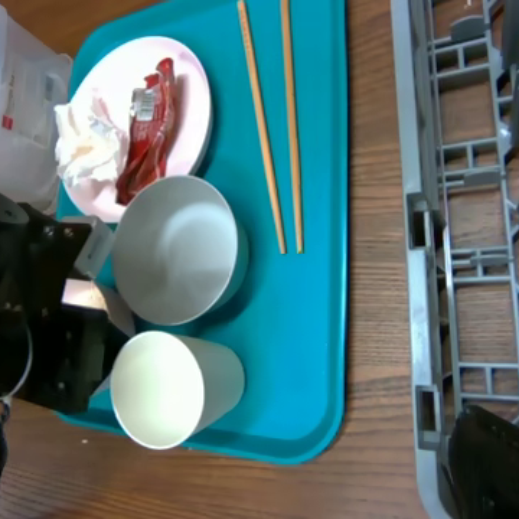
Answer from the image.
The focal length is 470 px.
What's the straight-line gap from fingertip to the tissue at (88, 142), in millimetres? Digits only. 421
